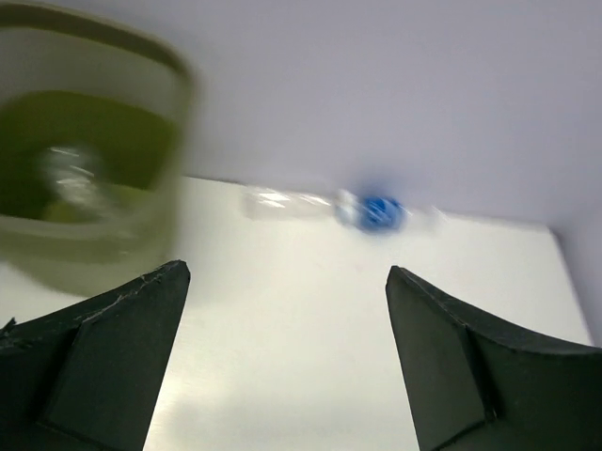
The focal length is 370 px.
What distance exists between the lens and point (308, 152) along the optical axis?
63.5 cm

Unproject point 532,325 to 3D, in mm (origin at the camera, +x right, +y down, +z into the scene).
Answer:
(474, 198, 747)

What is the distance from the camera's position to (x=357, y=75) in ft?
1.626

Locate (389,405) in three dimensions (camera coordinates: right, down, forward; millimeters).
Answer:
(145, 288, 598)

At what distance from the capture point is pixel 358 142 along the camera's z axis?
2.026ft

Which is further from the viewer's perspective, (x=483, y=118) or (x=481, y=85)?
(x=483, y=118)

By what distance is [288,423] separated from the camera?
0.546 meters

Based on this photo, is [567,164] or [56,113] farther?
[567,164]

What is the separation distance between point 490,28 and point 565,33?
97 millimetres

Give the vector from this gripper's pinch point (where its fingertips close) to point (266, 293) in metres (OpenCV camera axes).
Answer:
(-0.052, 0.093, 0.476)

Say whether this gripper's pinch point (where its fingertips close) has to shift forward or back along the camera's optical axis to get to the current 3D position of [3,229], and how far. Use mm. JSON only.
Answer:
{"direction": "forward", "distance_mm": 137}

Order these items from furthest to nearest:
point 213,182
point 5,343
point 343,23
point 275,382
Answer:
point 213,182, point 275,382, point 343,23, point 5,343

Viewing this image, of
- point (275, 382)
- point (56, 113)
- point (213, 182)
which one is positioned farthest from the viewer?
point (213, 182)

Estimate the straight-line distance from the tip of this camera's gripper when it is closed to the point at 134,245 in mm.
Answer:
302

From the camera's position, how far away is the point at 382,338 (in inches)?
25.40

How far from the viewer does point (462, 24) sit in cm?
43.3

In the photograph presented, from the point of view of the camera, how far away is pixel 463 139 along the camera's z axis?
0.620m

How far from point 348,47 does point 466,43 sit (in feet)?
0.483

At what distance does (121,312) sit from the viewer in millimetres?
96

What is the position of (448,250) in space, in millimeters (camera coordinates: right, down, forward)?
(308, 45, 772)

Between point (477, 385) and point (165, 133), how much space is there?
509mm

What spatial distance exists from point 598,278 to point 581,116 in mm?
404

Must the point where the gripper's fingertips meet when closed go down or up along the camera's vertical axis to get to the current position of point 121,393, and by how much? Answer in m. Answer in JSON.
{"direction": "down", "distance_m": 0.027}

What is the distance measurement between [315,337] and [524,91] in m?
0.491

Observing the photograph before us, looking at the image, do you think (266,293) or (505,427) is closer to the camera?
(505,427)

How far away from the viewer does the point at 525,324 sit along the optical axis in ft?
2.435

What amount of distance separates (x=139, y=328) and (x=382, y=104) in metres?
0.514
